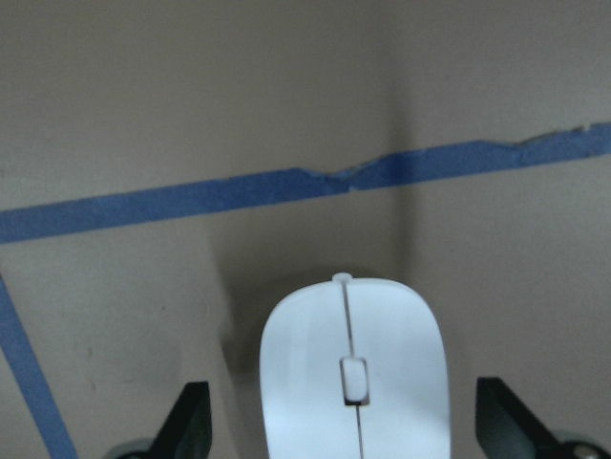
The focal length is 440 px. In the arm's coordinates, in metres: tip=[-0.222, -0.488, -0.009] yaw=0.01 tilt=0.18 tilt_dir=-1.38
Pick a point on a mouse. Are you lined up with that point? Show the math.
Mouse: at (353, 370)
Where the gripper would land: (340, 389)
Error right in the picture ≈ 0.001 m
Error up in the picture ≈ 0.024 m
Picture right, in the arm's axes = (cos(yaw), sin(yaw)) = (cos(0.01), sin(0.01)) = (1.000, 0.010)
Picture up, in the arm's axes = (-sin(yaw), cos(yaw)) = (-0.010, 1.000)
Move = error right × picture right + error up × picture up = 0.001 × (1.000, 0.010) + 0.024 × (-0.010, 1.000) = (0.001, 0.024) m
Target = tip + move = (-0.222, -0.488) + (0.001, 0.024) = (-0.221, -0.464) m
Length of the move = √(0.001² + 0.024²) = 0.024 m
Lined up (within 0.02 m)? 0.024 ≥ 0.02, so no
